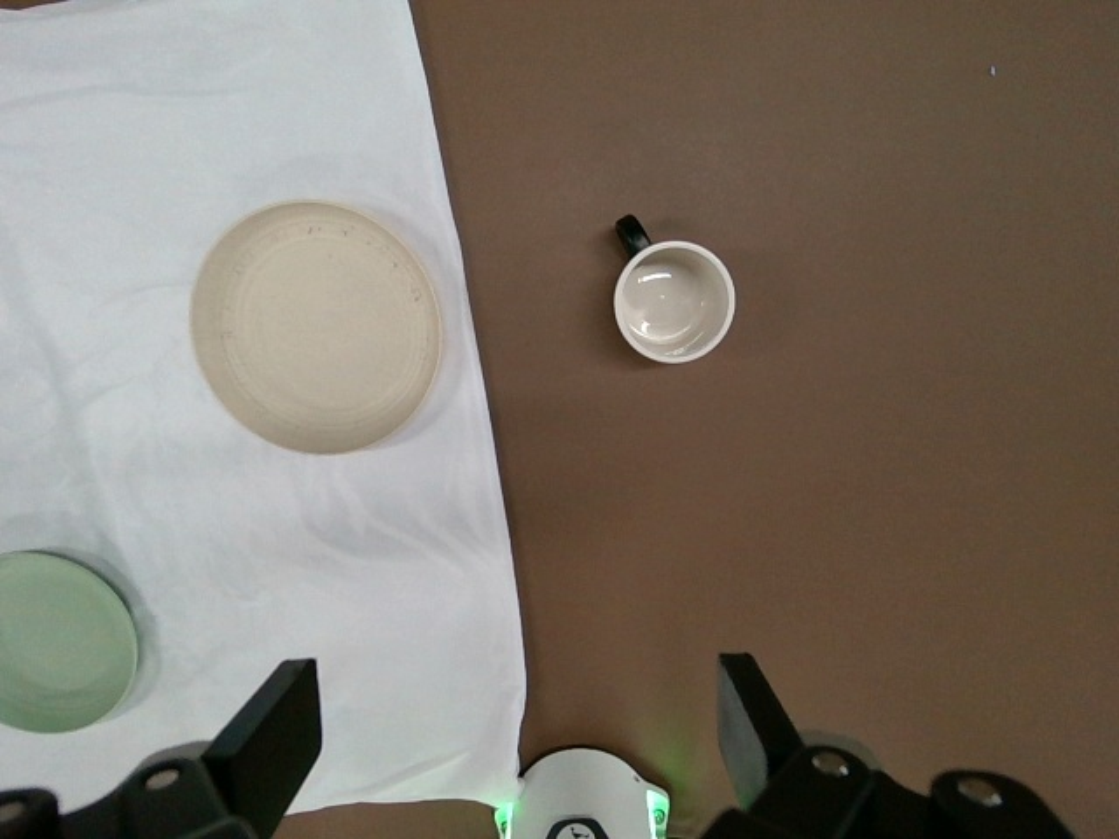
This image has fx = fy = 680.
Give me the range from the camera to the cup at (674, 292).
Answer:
24.0 inches
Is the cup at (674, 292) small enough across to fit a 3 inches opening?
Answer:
No
